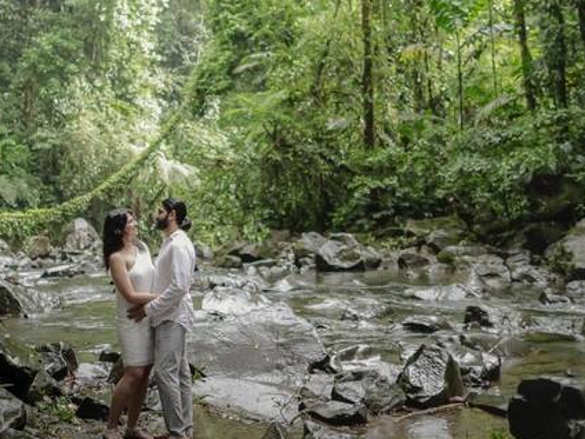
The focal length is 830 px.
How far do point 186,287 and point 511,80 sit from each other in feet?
53.5

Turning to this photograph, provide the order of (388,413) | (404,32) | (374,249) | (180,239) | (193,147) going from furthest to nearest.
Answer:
(193,147), (404,32), (374,249), (388,413), (180,239)

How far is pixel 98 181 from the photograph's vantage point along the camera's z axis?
28675 millimetres

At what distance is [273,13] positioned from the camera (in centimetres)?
2275

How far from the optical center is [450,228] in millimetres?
17724

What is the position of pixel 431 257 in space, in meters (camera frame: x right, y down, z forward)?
(2.53, 0.67, 15.95)

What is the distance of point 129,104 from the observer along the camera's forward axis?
31300mm

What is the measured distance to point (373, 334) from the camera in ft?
31.3

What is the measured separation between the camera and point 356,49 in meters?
19.8

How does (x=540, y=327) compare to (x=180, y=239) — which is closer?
(x=180, y=239)

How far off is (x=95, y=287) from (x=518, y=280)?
23.1 feet

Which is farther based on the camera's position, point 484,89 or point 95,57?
point 95,57

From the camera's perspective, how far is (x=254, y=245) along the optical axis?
720 inches

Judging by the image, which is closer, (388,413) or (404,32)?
(388,413)

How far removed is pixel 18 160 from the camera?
1103 inches

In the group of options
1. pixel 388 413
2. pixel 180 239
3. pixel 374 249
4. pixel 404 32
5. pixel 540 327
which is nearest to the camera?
pixel 180 239

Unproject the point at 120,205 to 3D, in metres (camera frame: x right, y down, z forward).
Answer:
(-5.70, -0.47, 27.10)

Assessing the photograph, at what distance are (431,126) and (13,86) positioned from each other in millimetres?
16693

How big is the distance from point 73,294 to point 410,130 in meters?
9.30

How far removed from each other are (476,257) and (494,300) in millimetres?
3382

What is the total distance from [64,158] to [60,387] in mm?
23154

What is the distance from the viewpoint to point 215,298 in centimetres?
1117

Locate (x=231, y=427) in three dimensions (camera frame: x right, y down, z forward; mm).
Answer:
(-469, 1522, 6296)
